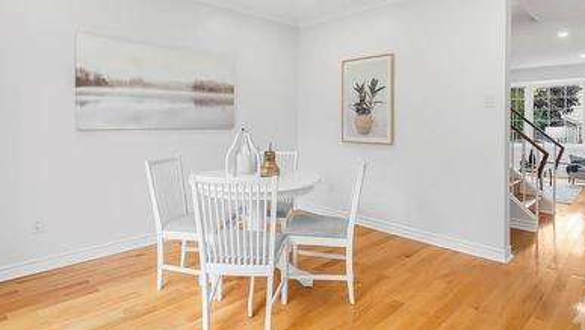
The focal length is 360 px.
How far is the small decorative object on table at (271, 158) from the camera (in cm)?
266.8
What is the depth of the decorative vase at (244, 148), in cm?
272.1
